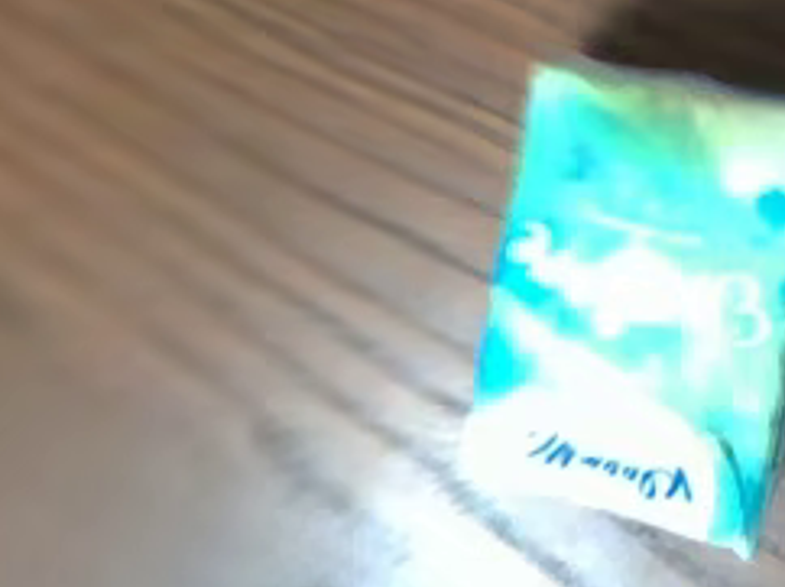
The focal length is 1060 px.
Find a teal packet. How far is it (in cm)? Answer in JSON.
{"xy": [669, 306], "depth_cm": 16.4}
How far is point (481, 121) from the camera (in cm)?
20.7
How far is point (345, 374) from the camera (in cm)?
22.2
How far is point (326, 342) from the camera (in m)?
0.22
